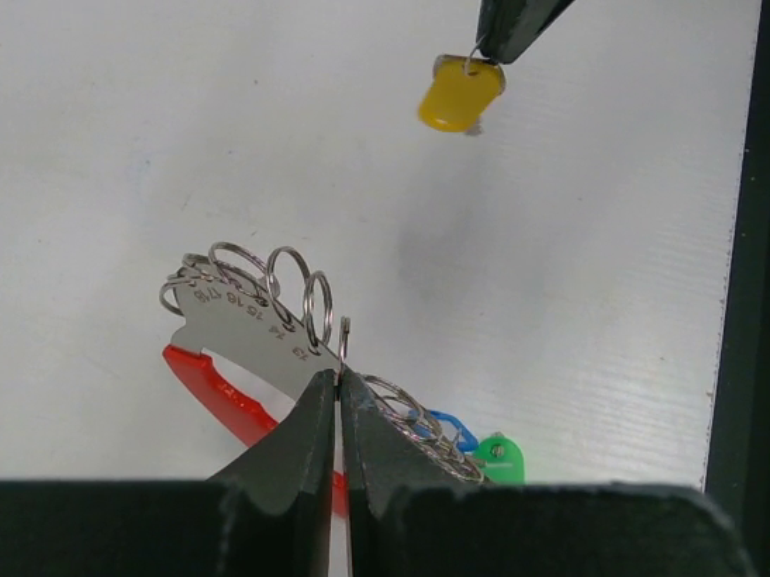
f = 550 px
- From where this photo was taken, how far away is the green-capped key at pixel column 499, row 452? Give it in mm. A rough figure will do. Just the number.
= 229
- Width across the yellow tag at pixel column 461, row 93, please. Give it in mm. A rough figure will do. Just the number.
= 21
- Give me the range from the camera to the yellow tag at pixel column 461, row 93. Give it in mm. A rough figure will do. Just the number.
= 190
